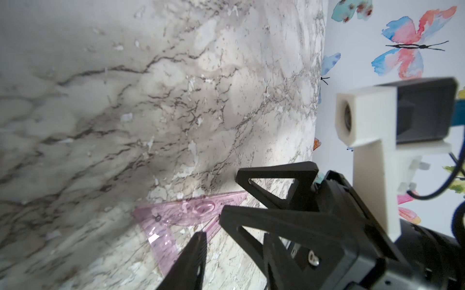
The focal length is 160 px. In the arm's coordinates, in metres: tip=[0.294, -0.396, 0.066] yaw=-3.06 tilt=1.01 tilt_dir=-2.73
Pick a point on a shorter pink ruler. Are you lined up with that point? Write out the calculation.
Shorter pink ruler: pixel (191, 212)
Going straight down, the gripper lands at: (179, 212)
Gap right in the picture ≈ 0.012 m
Gap up in the picture ≈ -0.005 m
Picture right, in the arm's axes = (cos(yaw), sin(yaw)) = (cos(-3.06), sin(-3.06)) = (-0.997, -0.082)
Picture up, in the arm's axes = (-sin(yaw), cos(yaw)) = (0.082, -0.997)
Move = gap right × picture right + gap up × picture up = 0.012 × (-0.997, -0.082) + (-0.005) × (0.082, -0.997) = (-0.012, 0.004) m
New position = tip + move = (0.294, -0.396) + (-0.012, 0.004) = (0.282, -0.392) m
Length of the move = √((-0.012)² + 0.004²) = 0.013 m
Lined up (within 0.02 m)? 0.013 < 0.02, so yes
